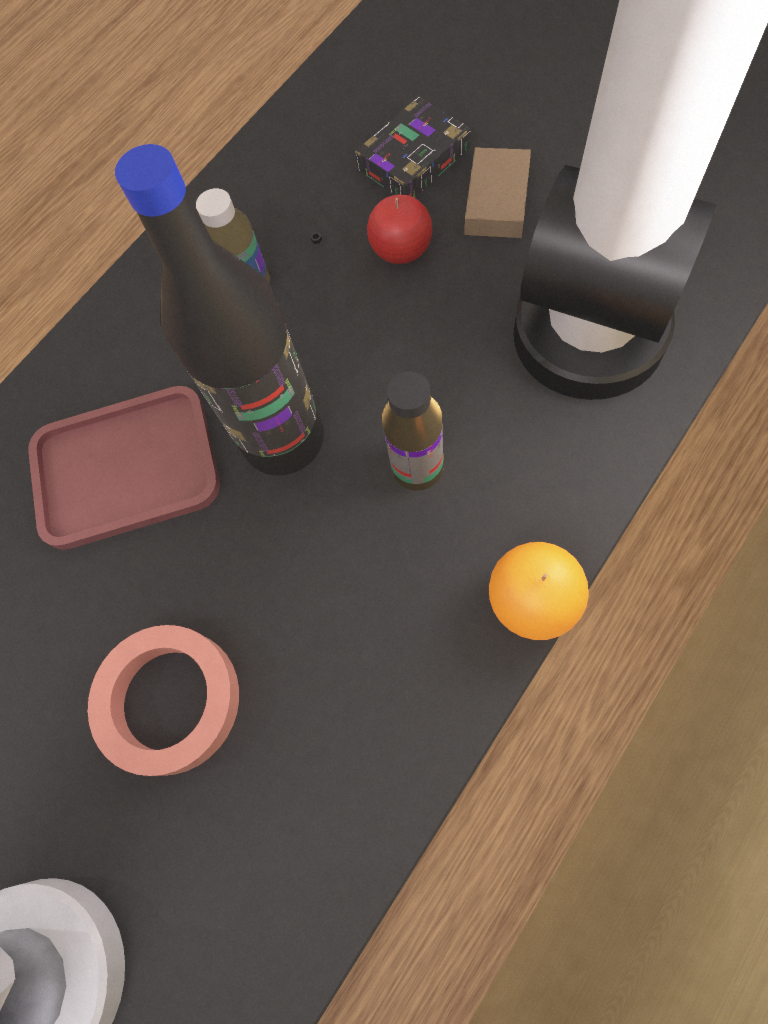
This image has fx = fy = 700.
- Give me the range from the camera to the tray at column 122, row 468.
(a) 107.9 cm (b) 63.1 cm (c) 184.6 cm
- b
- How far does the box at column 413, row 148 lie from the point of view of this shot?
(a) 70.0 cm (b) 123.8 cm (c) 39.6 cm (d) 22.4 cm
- a
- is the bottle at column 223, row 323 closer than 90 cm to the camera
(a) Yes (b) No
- a
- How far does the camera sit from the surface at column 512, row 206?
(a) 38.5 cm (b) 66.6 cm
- b
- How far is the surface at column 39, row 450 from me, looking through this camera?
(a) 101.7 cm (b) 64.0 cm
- b
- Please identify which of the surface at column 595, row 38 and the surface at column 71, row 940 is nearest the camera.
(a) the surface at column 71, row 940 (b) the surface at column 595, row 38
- a
